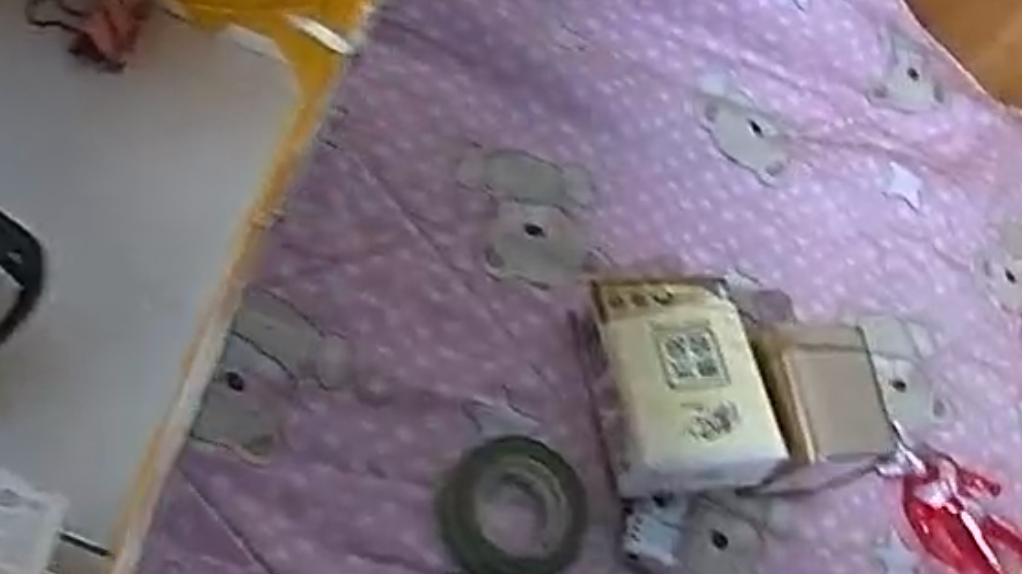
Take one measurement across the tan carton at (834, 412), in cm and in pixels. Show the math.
True span ≈ 5.2 cm
Opposite edges: (808, 324), (850, 465)
Apparent span = sqrt((850 - 808)^2 + (465 - 324)^2) = 147 px
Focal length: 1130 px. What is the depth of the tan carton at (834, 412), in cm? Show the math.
Depth = focal length * true span / apparent span = 1130 * 5.2 / 147 = 40.0 cm
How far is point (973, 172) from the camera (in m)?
0.510
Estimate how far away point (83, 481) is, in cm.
31.2
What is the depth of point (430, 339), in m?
0.374
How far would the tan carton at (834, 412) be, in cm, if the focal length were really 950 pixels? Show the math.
Depth = focal length * true span / apparent span = 950 * 5.2 / 147 = 33.6 cm
